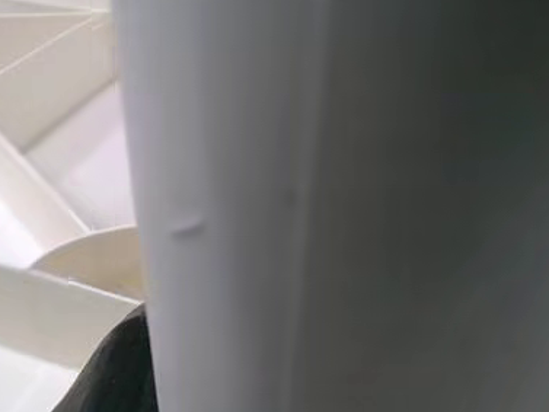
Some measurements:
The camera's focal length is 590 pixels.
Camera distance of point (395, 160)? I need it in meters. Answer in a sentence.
The depth at point (395, 160) is 0.045 m.
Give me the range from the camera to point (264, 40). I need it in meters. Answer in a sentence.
Looking through the camera, point (264, 40) is about 0.045 m away.
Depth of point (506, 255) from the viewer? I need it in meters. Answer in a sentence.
The photo places point (506, 255) at a depth of 0.049 m.
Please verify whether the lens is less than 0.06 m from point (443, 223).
Yep.
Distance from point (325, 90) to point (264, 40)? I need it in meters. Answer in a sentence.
The Euclidean distance from point (264, 40) to point (325, 90) measures 0.006 m.
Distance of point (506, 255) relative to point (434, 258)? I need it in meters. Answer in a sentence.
Point (434, 258) and point (506, 255) are 0.006 m apart.
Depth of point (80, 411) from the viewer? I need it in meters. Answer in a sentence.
Point (80, 411) is at a depth of 0.060 m.
